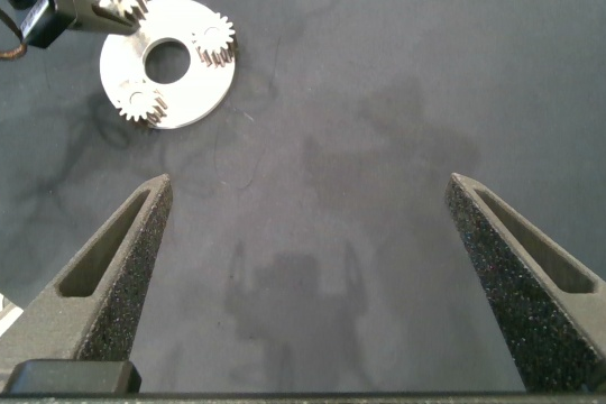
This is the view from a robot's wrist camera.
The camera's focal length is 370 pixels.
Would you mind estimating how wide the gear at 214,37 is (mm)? 42 mm wide.
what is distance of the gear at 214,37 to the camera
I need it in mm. 355 mm.
